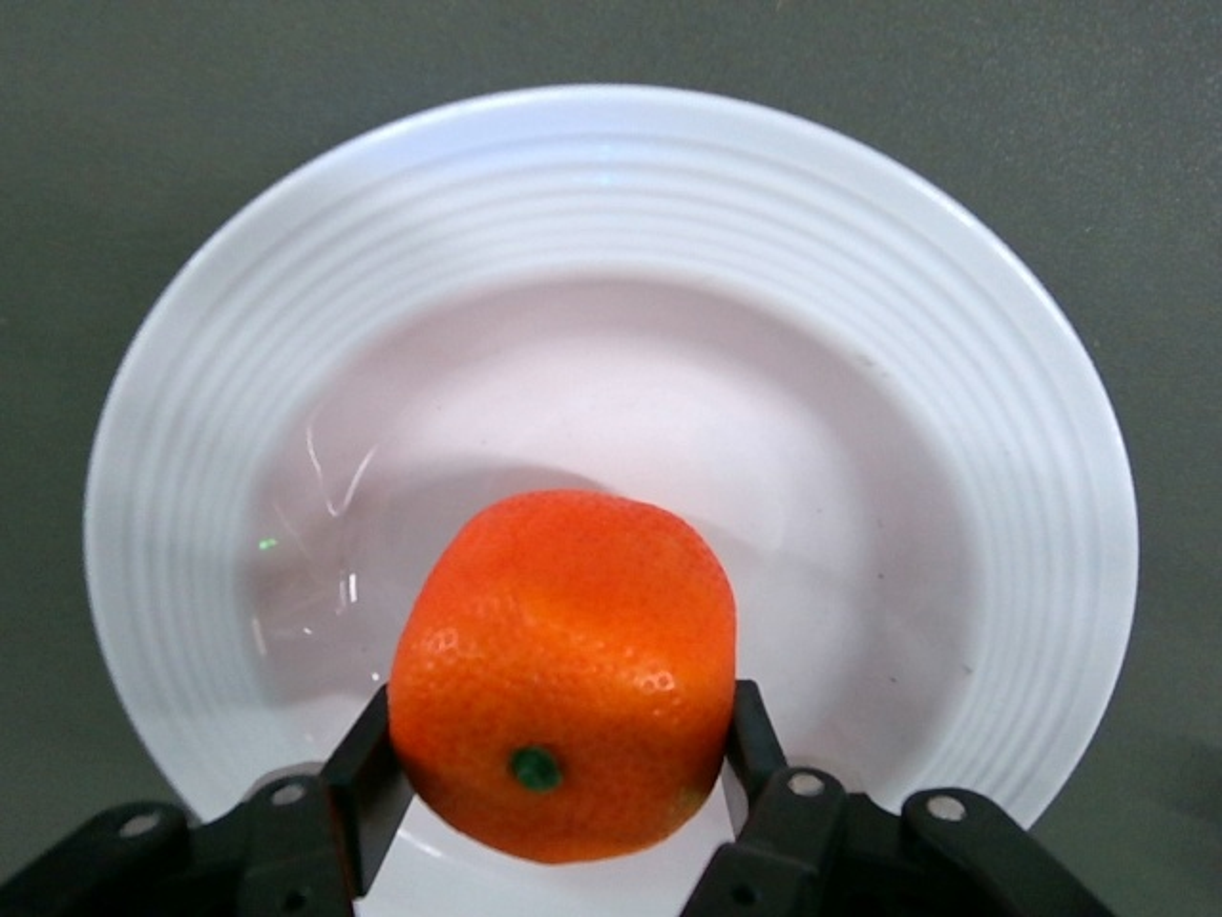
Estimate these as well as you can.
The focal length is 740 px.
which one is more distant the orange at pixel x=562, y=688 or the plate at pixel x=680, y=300 the plate
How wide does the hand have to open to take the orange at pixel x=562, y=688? approximately 6.0 centimeters
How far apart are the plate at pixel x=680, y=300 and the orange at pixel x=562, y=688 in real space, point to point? approximately 7.7 centimeters
